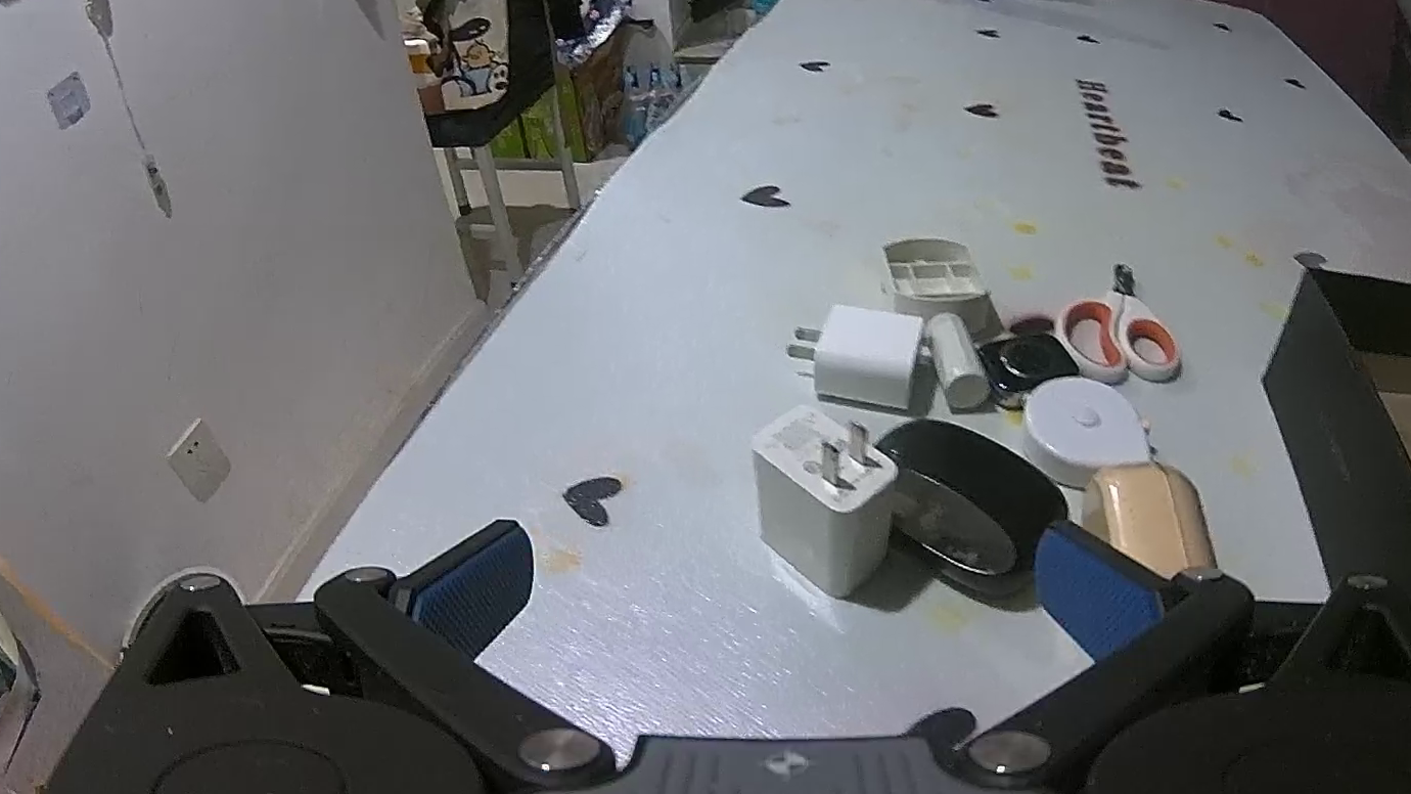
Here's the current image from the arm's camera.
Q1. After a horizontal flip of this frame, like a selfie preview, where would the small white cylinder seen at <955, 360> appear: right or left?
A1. left

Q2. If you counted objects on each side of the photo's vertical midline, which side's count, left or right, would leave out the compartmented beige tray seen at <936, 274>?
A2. left

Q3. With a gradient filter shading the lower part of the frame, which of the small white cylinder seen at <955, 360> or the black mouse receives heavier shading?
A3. the black mouse

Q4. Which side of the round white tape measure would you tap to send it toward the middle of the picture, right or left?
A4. right

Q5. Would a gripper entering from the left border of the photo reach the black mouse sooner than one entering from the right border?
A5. no

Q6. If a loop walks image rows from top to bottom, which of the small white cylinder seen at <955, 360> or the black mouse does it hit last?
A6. the black mouse

